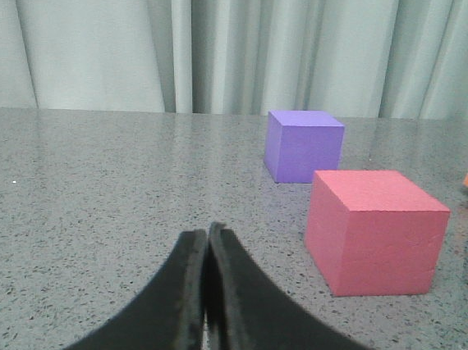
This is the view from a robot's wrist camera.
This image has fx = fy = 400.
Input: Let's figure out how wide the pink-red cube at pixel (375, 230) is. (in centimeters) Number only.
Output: 8.5
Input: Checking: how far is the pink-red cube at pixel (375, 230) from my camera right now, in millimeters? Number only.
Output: 231
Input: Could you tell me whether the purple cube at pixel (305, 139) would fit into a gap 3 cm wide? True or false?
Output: false
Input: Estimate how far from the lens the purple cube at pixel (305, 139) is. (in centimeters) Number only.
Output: 38.6
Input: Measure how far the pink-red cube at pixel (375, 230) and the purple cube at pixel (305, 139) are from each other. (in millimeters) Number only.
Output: 167
